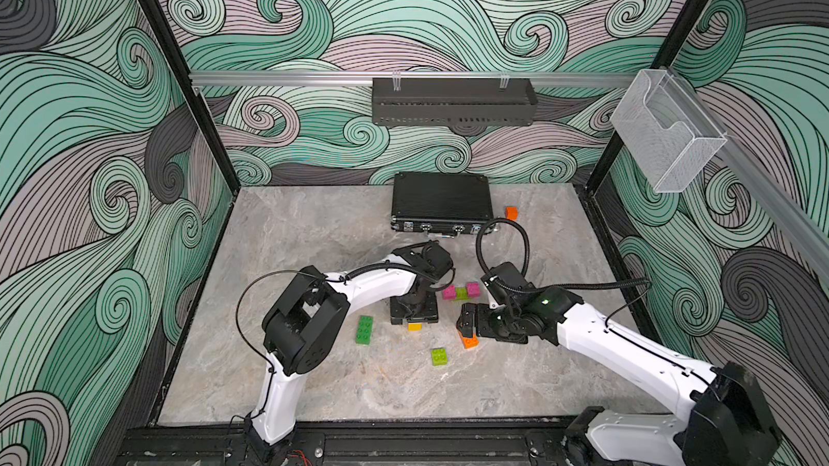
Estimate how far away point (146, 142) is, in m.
0.84
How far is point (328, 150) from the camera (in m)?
1.19
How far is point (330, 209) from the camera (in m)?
1.19
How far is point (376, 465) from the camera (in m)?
0.74
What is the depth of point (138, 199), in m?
0.82
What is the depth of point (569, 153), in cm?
118.6
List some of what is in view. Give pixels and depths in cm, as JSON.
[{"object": "lime green small lego brick", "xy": [438, 356], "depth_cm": 86.3}, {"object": "dark green long lego brick", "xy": [365, 327], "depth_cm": 91.0}]
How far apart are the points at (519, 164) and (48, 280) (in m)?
1.17
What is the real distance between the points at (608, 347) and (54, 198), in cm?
88.1
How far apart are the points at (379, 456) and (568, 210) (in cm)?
87.5
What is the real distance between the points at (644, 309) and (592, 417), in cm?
49.3
